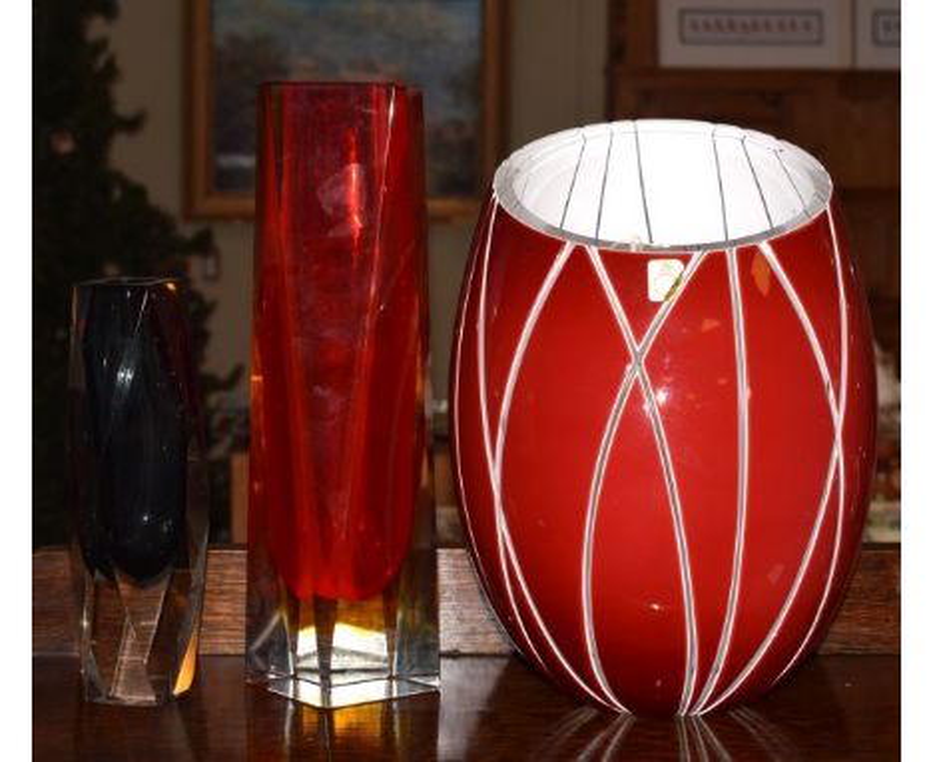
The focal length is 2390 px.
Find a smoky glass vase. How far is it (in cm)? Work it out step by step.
Pixel: (136, 489)
Edge pixels: (128, 278), (140, 701)
Apparent span = sqrt((140 - 128)^2 + (701 - 278)^2) = 423 px
Physical span ≈ 17.2 cm
Depth = focal length * physical span / apparent span = 2390 * 17.2 / 423 = 97.2 cm
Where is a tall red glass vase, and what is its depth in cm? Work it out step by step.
Pixel: (343, 395)
Edge pixels: (337, 84), (343, 701)
Apparent span = sqrt((343 - 337)^2 + (701 - 84)^2) = 617 px
Physical span ≈ 25.6 cm
Depth = focal length * physical span / apparent span = 2390 * 25.6 / 617 = 99.2 cm
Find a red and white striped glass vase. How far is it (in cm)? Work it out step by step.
Pixel: (662, 411)
Edge pixels: (658, 120), (670, 711)
Apparent span = sqrt((670 - 658)^2 + (711 - 120)^2) = 591 px
Physical span ≈ 23.2 cm
Depth = focal length * physical span / apparent span = 2390 * 23.2 / 591 = 93.8 cm
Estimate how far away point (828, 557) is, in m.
0.948
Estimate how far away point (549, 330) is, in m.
0.938
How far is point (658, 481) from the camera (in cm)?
92.0
